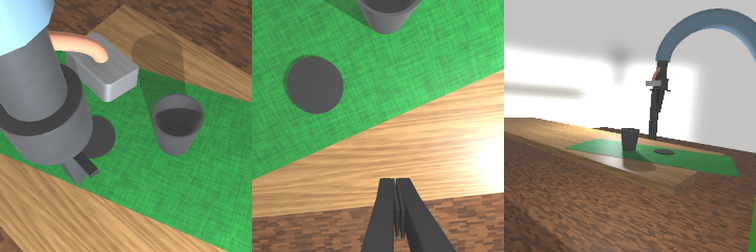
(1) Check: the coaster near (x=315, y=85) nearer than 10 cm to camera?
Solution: no
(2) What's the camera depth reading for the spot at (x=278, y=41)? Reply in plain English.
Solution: The camera sees the spot at (x=278, y=41) at a depth of 26.1 cm.
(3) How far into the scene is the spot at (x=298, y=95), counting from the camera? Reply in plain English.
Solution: The estimated depth of the spot at (x=298, y=95) from the camera is 27.0 cm.
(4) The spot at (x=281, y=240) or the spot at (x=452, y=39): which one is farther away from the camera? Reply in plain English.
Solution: Of the spot at (x=281, y=240) and the spot at (x=452, y=39), the one farther from the camera is the spot at (x=281, y=240).
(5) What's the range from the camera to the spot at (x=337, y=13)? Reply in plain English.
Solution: The depth of the spot at (x=337, y=13) is 25.4 cm.
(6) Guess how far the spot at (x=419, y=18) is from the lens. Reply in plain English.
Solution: The spot at (x=419, y=18) sits 25.5 cm from the camera.
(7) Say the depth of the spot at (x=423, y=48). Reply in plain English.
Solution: From the viewpoint of this photo, the spot at (x=423, y=48) is 26.2 cm away.
